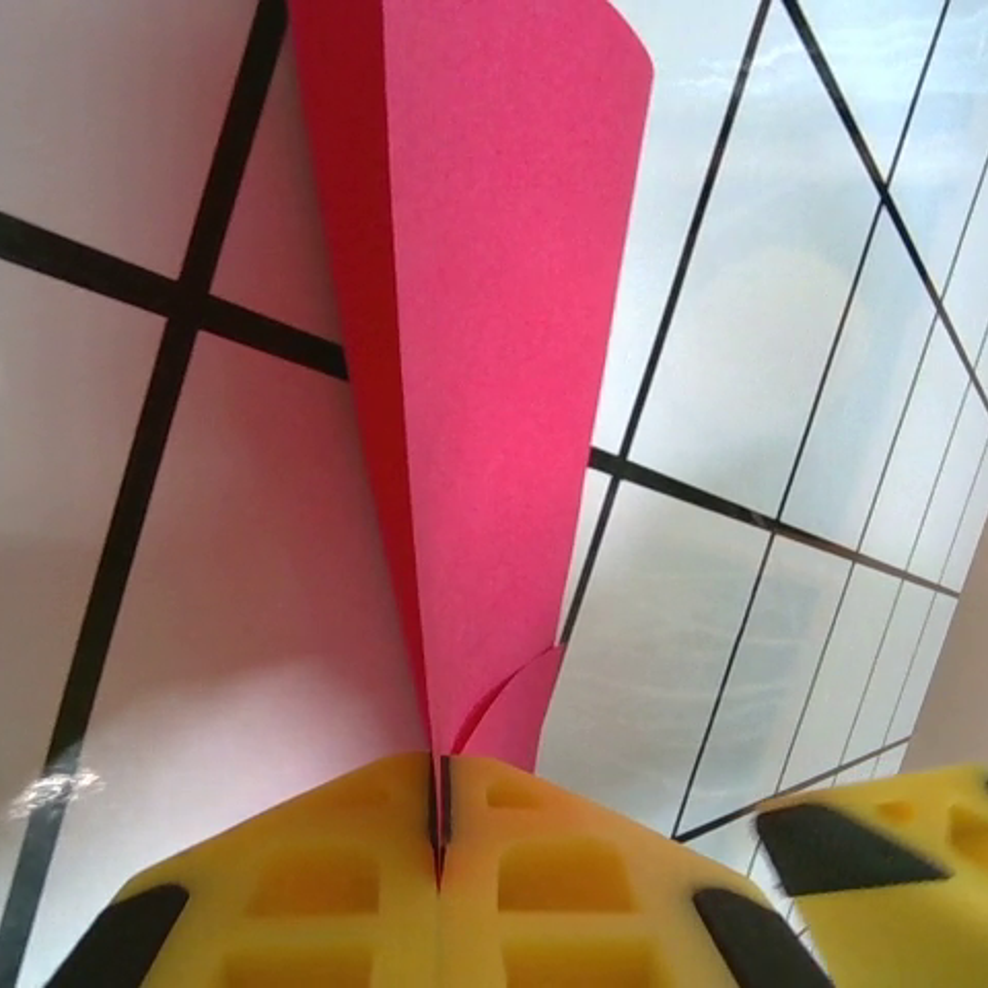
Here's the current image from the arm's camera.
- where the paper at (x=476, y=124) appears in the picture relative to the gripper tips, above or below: above
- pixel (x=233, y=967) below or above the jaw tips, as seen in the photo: below
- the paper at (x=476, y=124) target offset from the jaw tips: right 0.4 cm, then up 6.9 cm, then forward 4.6 cm
